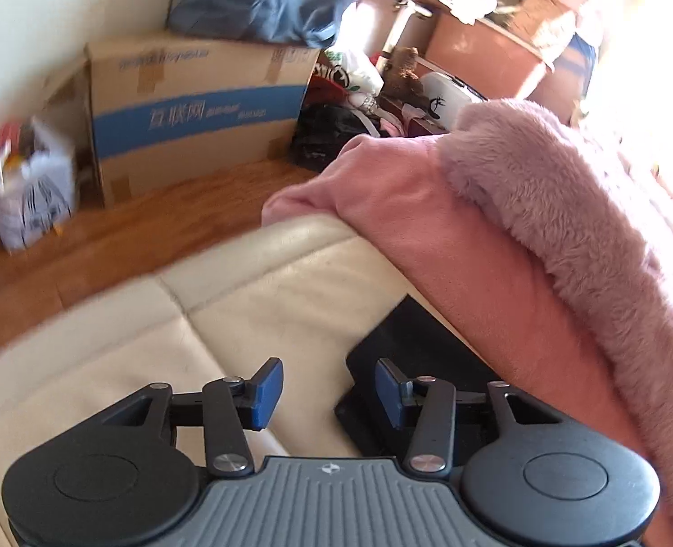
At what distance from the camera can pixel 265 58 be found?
740mm

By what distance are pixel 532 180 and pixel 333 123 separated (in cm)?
90.8

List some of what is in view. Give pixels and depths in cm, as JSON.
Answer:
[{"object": "cardboard box", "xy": [193, 120], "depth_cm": 74.9}, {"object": "wooden floor", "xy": [148, 210], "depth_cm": 78.5}, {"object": "pants", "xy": [409, 345], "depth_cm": 21.4}, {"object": "cream leather cushion", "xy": [148, 345], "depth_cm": 17.2}]

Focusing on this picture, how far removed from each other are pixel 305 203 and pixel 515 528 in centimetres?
33.5

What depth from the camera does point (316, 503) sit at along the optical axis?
48 mm

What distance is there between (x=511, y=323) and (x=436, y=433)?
9.17 inches

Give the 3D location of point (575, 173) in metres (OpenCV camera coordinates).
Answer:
(0.211, -0.090, 0.232)

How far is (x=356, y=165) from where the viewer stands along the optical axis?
1.087 feet

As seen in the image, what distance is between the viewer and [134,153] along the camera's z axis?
2.253 ft

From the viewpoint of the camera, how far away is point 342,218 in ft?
1.029

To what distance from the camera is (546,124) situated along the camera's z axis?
9.84 inches

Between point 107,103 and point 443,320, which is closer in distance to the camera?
point 443,320

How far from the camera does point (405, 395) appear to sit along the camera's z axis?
10.0 cm

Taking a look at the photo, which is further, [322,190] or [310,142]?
[310,142]

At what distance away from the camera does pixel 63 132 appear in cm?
58.2

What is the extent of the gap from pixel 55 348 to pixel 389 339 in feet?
0.703

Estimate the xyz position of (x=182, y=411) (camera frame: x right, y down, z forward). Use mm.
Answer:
(-44, 40, 84)

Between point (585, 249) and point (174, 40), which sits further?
point (174, 40)
